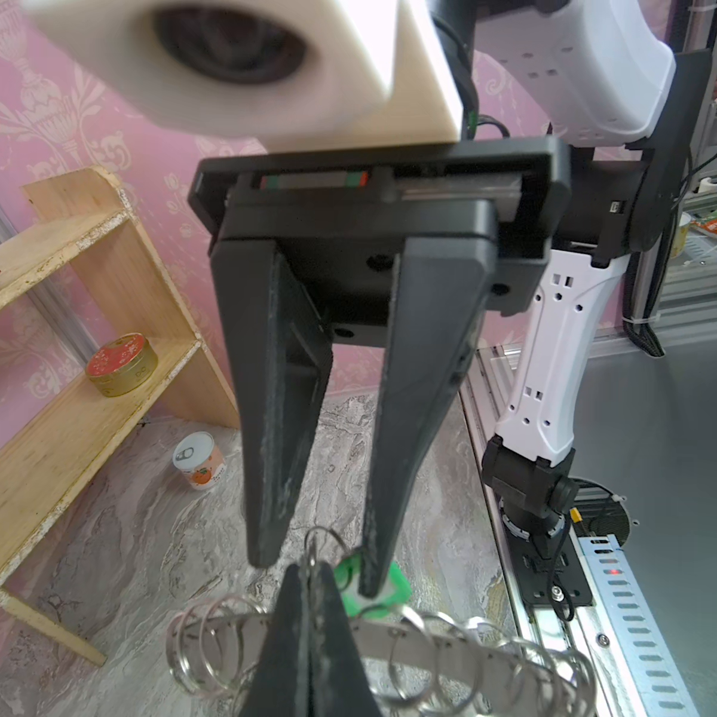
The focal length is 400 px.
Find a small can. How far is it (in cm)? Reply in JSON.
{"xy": [197, 456], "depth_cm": 68.7}
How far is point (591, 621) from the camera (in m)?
0.424
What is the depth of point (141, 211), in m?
0.667
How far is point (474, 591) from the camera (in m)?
0.477
